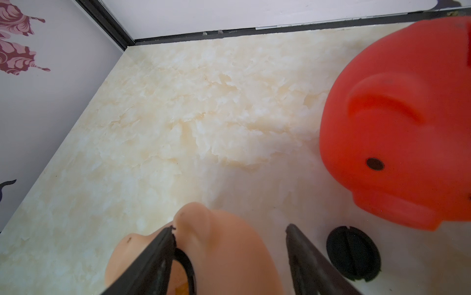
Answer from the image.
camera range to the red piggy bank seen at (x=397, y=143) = 8.2 centimetres.
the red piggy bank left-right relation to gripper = Right.
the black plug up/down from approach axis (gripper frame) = Down 4.7 centimetres.
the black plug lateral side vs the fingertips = Right.
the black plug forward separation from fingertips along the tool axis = 2.0 centimetres.
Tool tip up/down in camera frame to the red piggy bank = Up.
